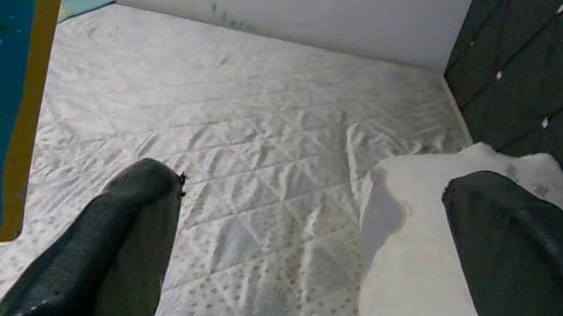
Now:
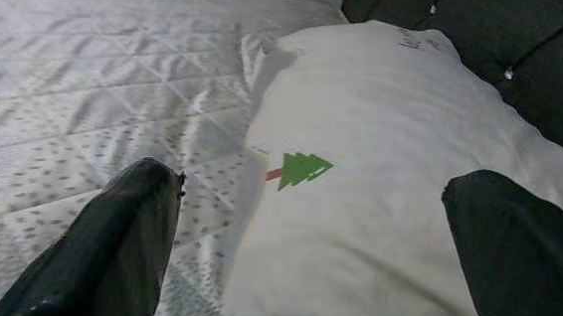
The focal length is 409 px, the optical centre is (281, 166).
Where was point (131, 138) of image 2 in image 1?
[259, 275]
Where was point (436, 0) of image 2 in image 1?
[549, 116]
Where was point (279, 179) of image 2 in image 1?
out of view
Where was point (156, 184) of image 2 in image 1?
on the gripper
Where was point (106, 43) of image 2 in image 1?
[233, 156]
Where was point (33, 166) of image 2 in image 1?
[190, 312]
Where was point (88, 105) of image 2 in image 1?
[224, 238]
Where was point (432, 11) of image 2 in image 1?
[544, 125]
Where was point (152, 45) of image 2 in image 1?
[270, 154]
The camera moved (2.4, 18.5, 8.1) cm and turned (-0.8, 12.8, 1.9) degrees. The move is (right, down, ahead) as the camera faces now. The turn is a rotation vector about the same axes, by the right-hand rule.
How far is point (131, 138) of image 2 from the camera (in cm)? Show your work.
Same point in image 1: (259, 275)
Lens distortion: small
Corrected for the turn = (259, 275) rotated by (0.8, -12.8, -1.9) degrees = (169, 275)
Disparity in y = 275 − 138 = 137 px
Pixels from centre = 275 − 166 = 109 px
Depth = (focal length × move down − pixels from centre × move ahead) ÷ disparity = (409 × 18.5 − 109 × 8.1) ÷ 137 = (7566.5 − 882.9) ÷ 137 = 6683.6 ÷ 137 = 48.8 cm
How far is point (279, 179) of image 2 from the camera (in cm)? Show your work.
Same point in image 1: out of view, so can't triangulate
Depth ≈ 32.3 cm
